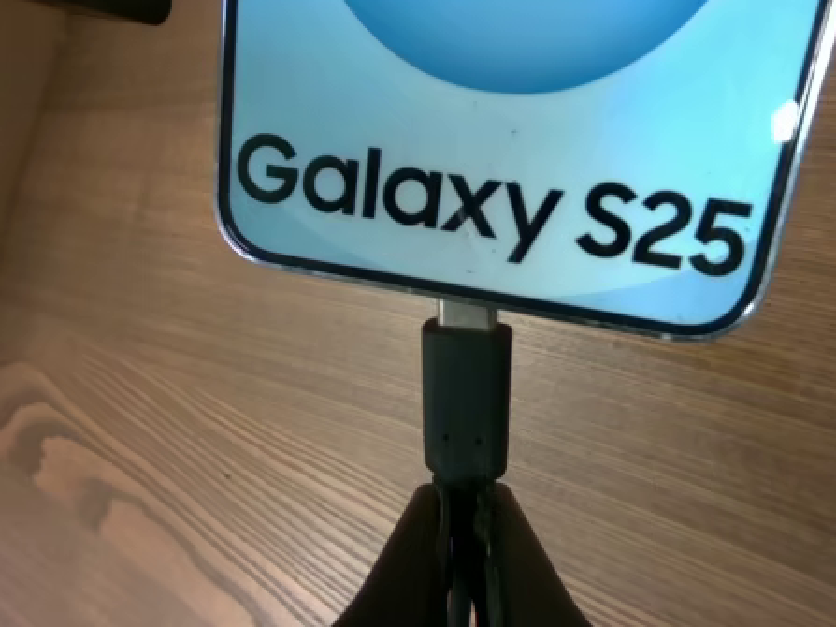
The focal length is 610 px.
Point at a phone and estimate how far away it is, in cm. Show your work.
Location: (515, 124)
Opposite edges: (219, 145), (803, 145)
Size in pixels = 803 - 219 = 584 px
Physical size ≈ 7.0 cm
Distance = focal length × physical size / size in pixels = 610 × 7.0 / 584 = 7.3 cm
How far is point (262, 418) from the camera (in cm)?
44.1
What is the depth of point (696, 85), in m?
0.066
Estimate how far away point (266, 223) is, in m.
0.079
